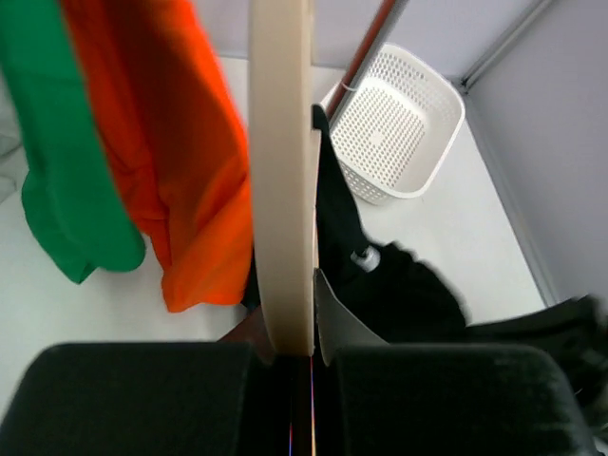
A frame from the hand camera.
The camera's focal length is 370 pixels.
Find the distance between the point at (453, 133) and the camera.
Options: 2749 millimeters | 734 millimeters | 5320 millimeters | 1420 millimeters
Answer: 734 millimeters
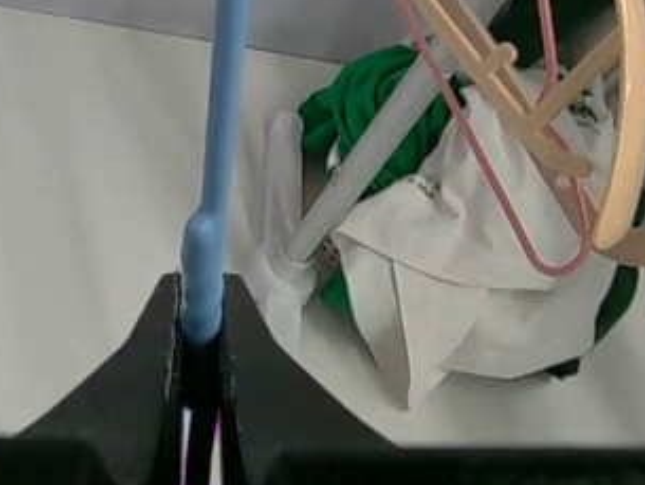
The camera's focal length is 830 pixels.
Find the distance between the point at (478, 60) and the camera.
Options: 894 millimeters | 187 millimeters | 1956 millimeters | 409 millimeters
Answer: 409 millimeters
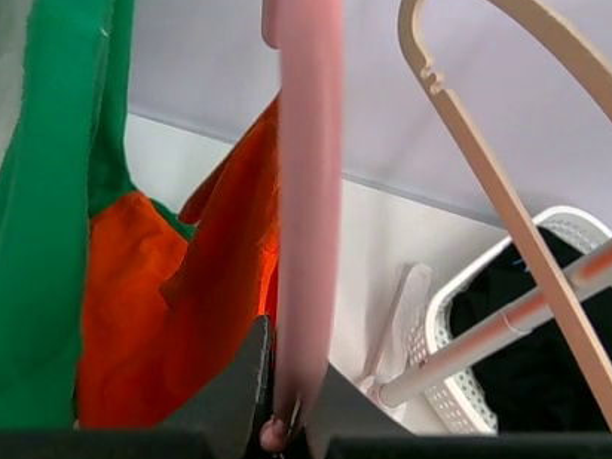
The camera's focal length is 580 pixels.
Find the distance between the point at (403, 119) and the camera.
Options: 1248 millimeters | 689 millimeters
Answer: 689 millimeters
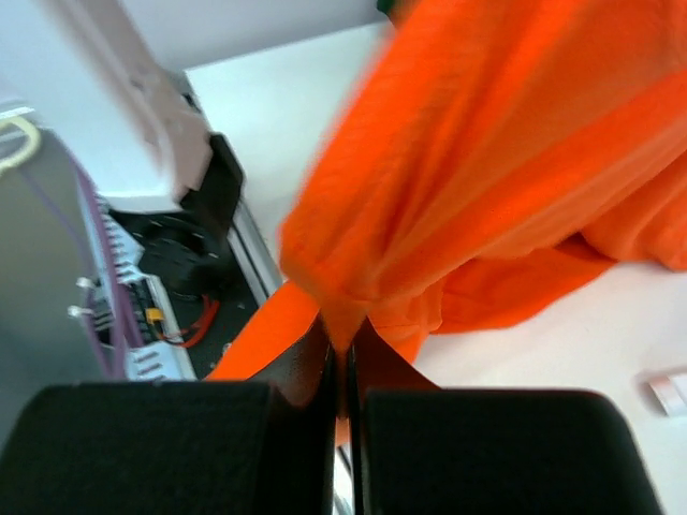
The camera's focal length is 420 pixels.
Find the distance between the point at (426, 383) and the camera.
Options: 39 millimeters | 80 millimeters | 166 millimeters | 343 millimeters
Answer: 80 millimeters
